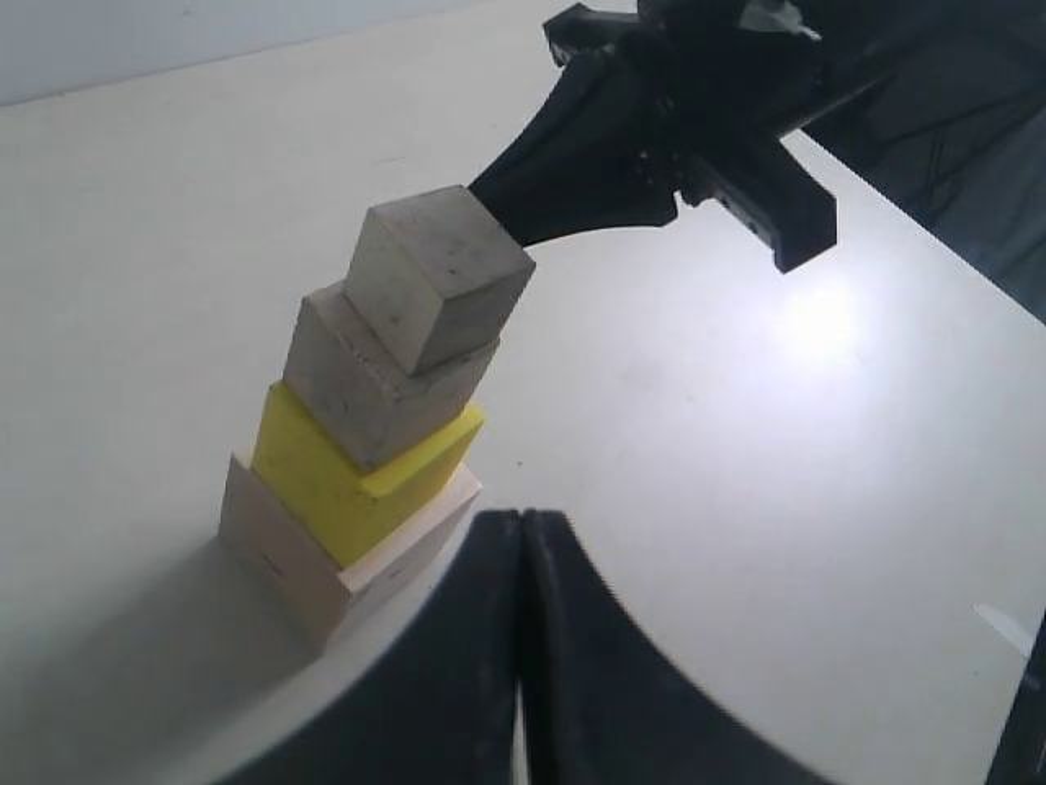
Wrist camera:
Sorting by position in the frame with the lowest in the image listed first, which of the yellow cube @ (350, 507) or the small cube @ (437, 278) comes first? The yellow cube.
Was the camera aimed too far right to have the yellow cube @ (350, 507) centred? Yes.
